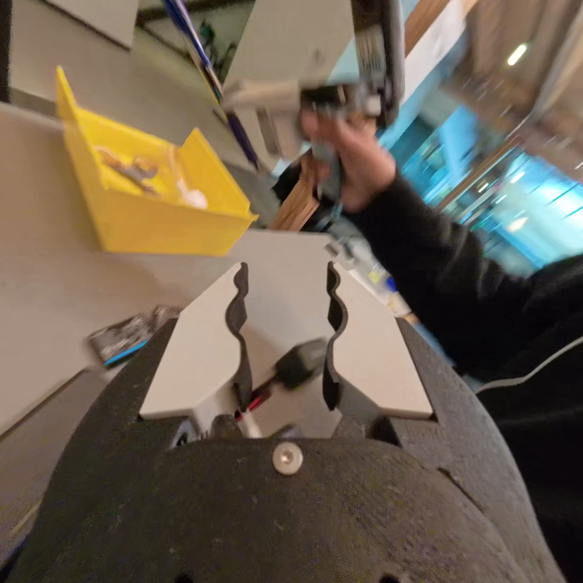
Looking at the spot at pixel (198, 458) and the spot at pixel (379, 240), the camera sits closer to the spot at pixel (198, 458).
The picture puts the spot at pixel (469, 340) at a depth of 32.2 centimetres.
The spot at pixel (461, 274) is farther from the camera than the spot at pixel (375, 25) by 7.4 centimetres.
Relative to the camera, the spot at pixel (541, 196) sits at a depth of 450.5 centimetres.
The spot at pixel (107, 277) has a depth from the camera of 30.6 centimetres.
